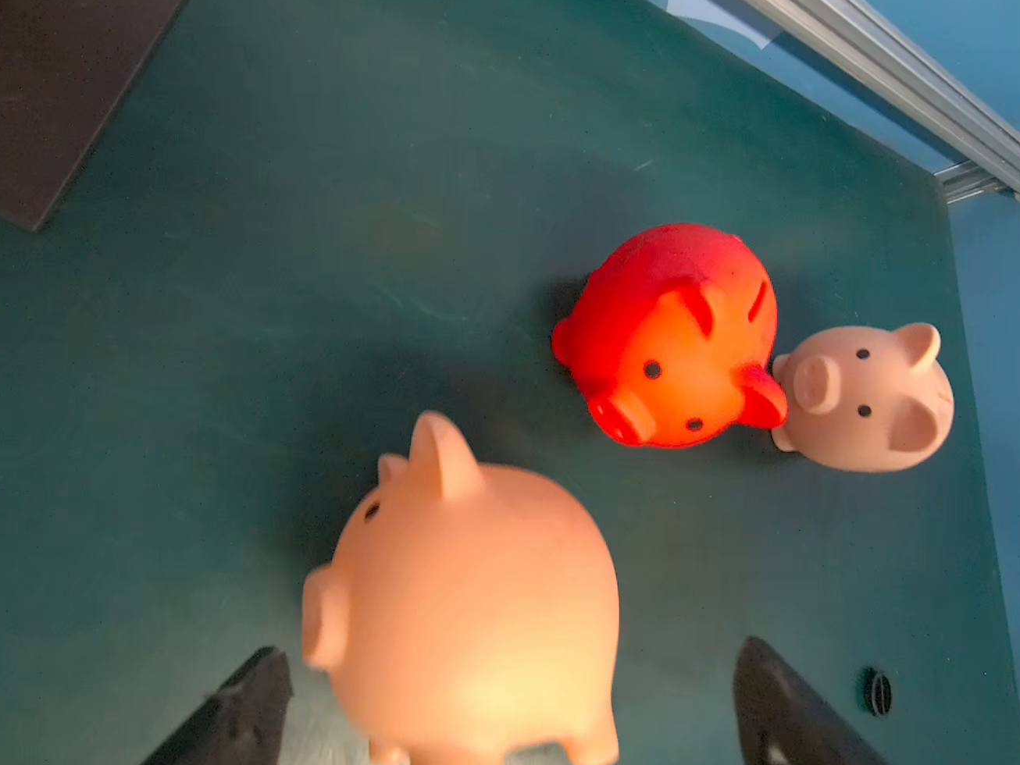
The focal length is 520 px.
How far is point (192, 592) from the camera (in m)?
0.205
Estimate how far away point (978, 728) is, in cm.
51.8
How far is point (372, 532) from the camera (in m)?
0.182
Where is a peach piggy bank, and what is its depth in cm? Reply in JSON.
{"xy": [463, 596], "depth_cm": 16.9}
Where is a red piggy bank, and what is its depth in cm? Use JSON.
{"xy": [666, 332], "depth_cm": 24.3}
